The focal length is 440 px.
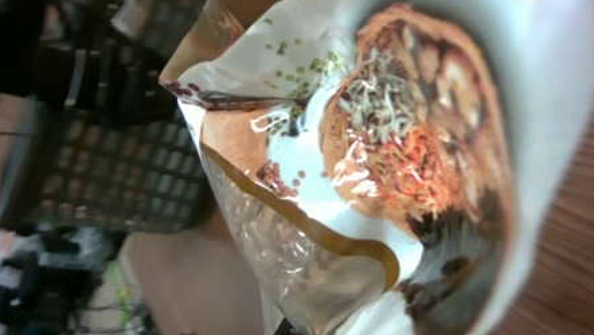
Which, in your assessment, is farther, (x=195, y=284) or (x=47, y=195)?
(x=195, y=284)

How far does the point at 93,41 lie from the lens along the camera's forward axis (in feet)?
1.68

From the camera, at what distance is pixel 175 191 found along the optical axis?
667 millimetres

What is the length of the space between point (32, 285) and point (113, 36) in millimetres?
3440

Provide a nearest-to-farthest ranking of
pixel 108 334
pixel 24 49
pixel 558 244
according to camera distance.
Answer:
pixel 558 244
pixel 24 49
pixel 108 334

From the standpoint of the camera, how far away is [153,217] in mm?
663

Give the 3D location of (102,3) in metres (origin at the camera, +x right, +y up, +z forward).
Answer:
(-0.224, 0.189, 0.515)

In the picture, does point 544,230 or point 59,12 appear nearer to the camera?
point 544,230

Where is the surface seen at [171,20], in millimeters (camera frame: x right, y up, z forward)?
(-160, 187, 569)

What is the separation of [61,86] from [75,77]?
0.02 m

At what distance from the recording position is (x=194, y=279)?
0.69 meters

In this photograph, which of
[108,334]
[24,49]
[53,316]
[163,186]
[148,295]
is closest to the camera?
[24,49]

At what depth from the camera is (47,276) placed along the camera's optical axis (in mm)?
3357

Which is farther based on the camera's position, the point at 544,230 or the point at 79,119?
the point at 79,119

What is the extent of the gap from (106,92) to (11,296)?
3734mm

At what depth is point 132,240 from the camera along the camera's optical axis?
3.190 ft

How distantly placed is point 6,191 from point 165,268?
315 millimetres

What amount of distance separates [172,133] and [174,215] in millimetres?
134

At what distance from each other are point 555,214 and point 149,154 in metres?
0.51

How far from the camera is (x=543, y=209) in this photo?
0.31 m

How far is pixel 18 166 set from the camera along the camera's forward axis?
1.749 ft

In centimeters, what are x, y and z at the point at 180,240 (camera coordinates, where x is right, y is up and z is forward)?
(-20.5, -12.9, 77.8)

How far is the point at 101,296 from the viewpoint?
2998 mm
